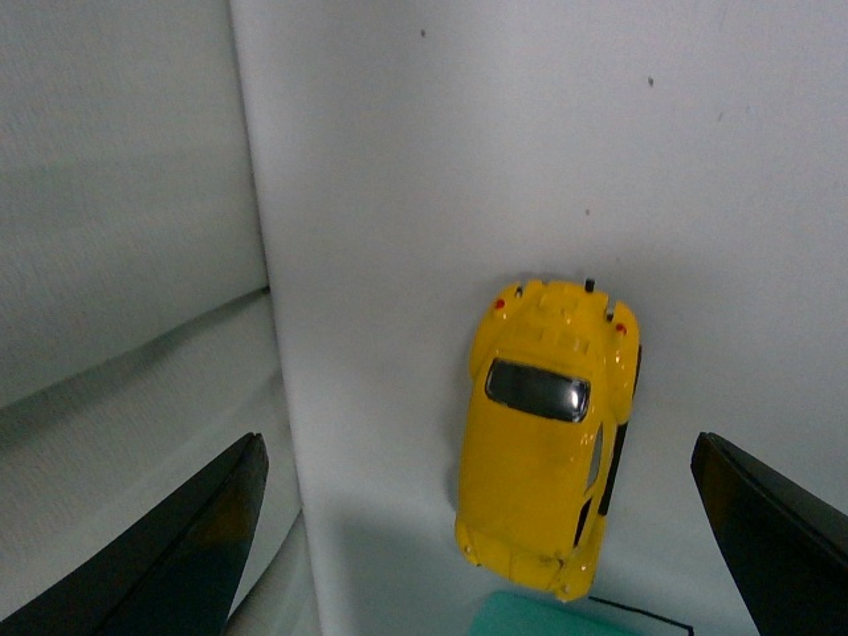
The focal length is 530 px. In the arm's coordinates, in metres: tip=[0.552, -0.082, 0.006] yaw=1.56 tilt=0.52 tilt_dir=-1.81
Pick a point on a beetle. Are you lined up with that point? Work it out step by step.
Beetle: at (543, 444)
Spot straight below the gripper: (535, 355)
Offset right in the picture ≈ 0.007 m
Offset up in the picture ≈ -0.019 m
Picture right, in the arm's axes = (cos(yaw), sin(yaw)) = (cos(1.56), sin(1.56)) = (0.011, 1.000)
Picture up, in the arm's axes = (-sin(yaw), cos(yaw)) = (-1.000, 0.011)
Move = offset right * picture right + offset up * picture up = 0.007 * (0.011, 1.000) + (-0.019) * (-1.000, 0.011) = (0.019, 0.007) m
Goal = tip + move = (0.552, -0.082) + (0.019, 0.007) = (0.571, -0.075) m
Length of the move = sqrt(0.019^2 + 0.007^2) = 0.02025 m
Lined up (within 0.02 m)? 0.02025 >= 0.02, so no
